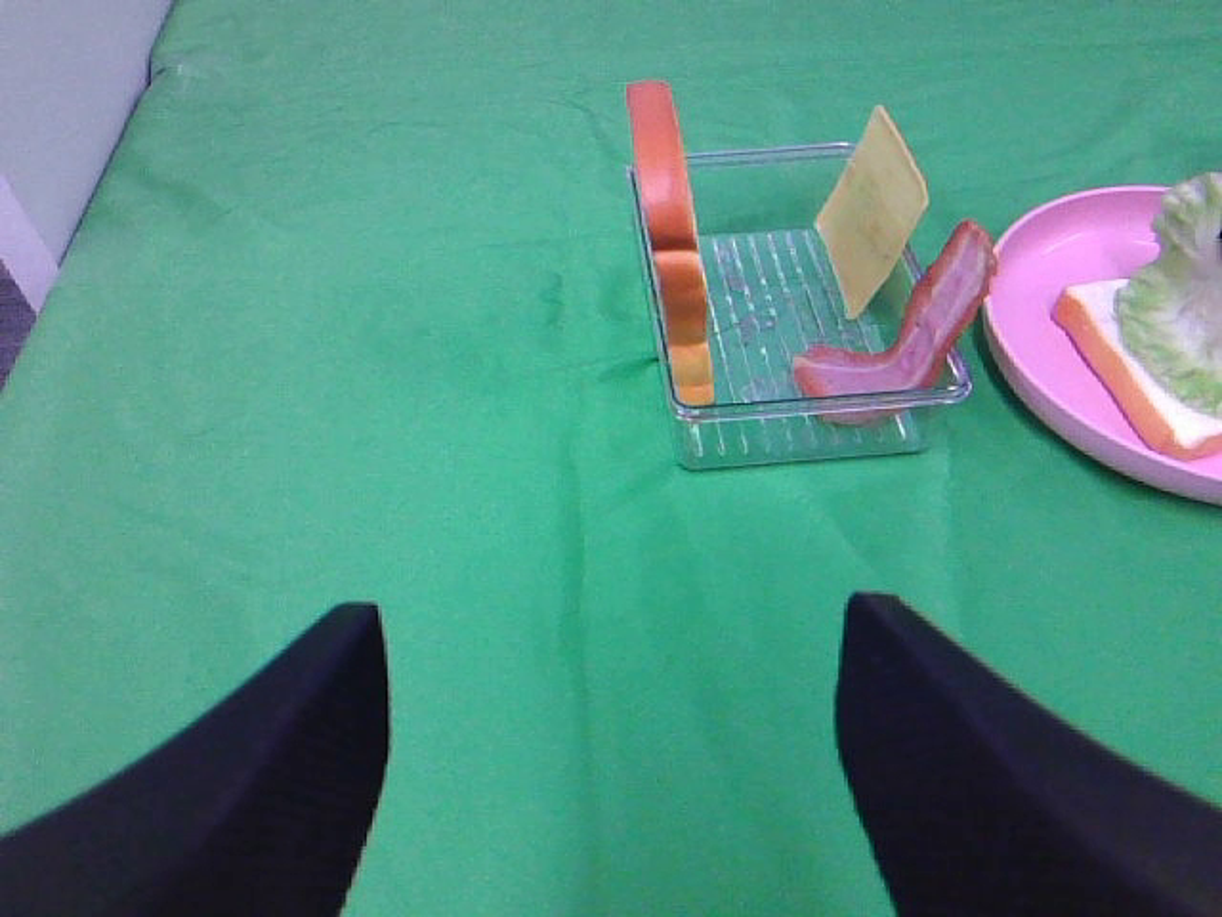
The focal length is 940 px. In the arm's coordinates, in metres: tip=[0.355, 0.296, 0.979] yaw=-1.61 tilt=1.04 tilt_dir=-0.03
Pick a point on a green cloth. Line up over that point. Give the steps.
Green cloth: pixel (384, 383)
Spot straight below the gripper: below the picture
Gap right in the picture ≈ -0.113 m
Gap up in the picture ≈ 0.266 m
Picture right, in the arm's axes = (cos(yaw), sin(yaw)) = (cos(-1.61), sin(-1.61)) = (-0.039, -0.999)
Picture up, in the arm's axes = (-sin(yaw), cos(yaw)) = (0.999, -0.039)
Move = gap right × picture right + gap up × picture up = -0.113 × (-0.039, -0.999) + 0.266 × (0.999, -0.039) = (0.270, 0.103) m
Goal = tip + move = (0.355, 0.296) + (0.270, 0.103) = (0.625, 0.399) m
Distance to move = √(0.270² + 0.103²) = 0.289 m
Lined up already (within 0.02 m)? 0.289 ≥ 0.02, so no
